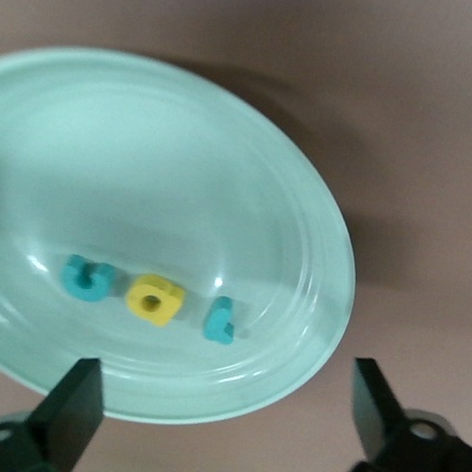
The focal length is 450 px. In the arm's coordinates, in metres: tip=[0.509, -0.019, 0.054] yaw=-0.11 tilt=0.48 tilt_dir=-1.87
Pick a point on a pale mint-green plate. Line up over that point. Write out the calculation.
Pale mint-green plate: pixel (113, 158)
Where the gripper would land: (245, 270)
Gap right in the image ≈ -0.055 m
Gap up in the image ≈ 0.056 m
Image right, in the arm's axes = (cos(yaw), sin(yaw)) = (cos(-0.11), sin(-0.11)) = (0.994, -0.110)
Image up, in the arm's axes = (-sin(yaw), cos(yaw)) = (0.110, 0.994)
Move = gap right * image right + gap up * image up = -0.055 * (0.994, -0.110) + 0.056 * (0.110, 0.994) = (-0.049, 0.062) m
New position = tip + move = (0.509, -0.019) + (-0.049, 0.062) = (0.460, 0.043) m
Distance to move = sqrt((-0.049)^2 + 0.062^2) = 0.079 m
Lined up before the move (within 0.02 m)? 0.079 >= 0.02, so no
